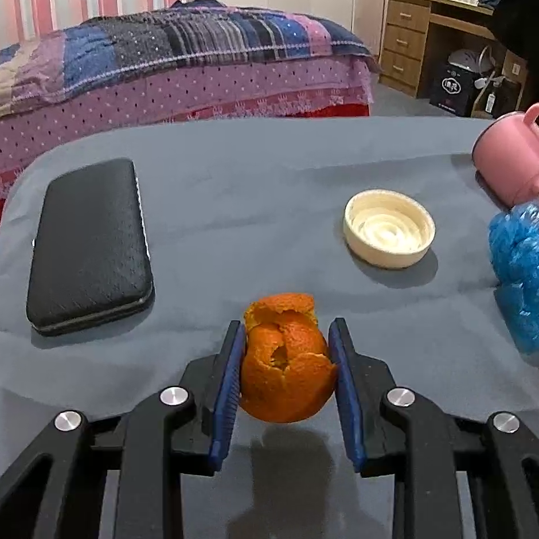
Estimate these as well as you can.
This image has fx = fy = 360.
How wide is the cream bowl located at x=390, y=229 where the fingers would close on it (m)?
about 0.062 metres

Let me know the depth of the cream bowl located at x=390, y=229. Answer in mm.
about 229 millimetres

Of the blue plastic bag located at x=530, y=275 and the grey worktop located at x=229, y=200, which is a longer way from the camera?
the grey worktop

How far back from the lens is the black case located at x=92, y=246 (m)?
about 0.196 metres

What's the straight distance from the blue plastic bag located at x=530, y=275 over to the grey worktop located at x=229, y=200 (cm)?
about 20.4 centimetres

